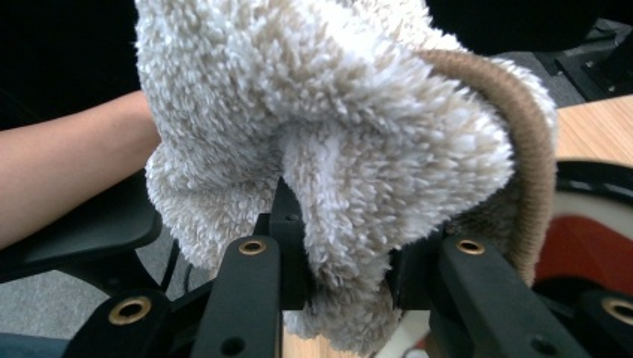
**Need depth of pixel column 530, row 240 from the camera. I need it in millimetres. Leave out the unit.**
77

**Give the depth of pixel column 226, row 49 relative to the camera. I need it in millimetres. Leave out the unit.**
69

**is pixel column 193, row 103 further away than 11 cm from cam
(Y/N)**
N

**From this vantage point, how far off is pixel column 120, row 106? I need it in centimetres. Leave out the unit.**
25.4

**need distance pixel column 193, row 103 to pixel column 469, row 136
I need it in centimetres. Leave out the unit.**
6.3

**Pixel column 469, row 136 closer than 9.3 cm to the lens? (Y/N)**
Y

